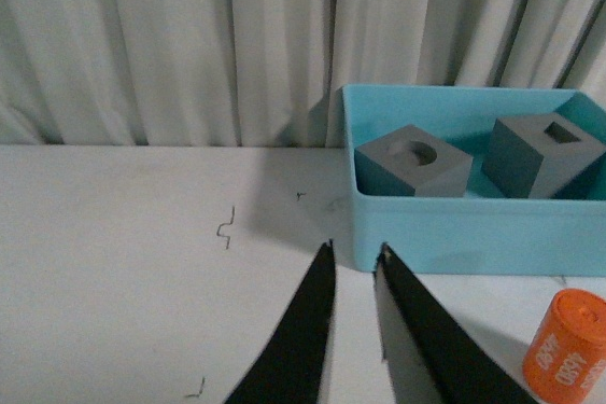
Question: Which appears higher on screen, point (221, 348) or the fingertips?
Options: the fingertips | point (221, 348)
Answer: the fingertips

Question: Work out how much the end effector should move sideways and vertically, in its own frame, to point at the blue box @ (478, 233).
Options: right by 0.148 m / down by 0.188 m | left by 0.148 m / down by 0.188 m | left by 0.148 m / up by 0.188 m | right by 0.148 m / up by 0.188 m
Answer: right by 0.148 m / down by 0.188 m

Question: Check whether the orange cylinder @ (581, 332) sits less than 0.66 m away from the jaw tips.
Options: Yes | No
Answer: Yes

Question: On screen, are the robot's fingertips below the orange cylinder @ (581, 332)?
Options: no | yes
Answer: no

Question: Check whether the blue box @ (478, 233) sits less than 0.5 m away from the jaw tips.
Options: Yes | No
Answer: Yes

